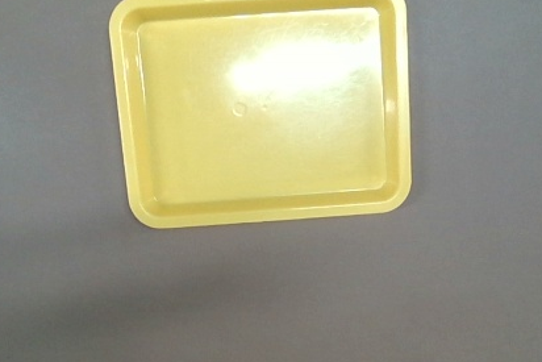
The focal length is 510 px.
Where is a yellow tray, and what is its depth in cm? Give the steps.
Position in the image: (263, 95)
Edge pixels: (120, 113), (407, 93)
Span in pixels = √((407 − 120)² + (113 − 93)²) = 288 px
True span ≈ 32.9 cm
Distance = focal length × true span ÷ span in pixels = 510 × 32.9 ÷ 288 = 58.3 cm
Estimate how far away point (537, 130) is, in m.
0.62
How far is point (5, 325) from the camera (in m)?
0.65
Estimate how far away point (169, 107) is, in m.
0.61
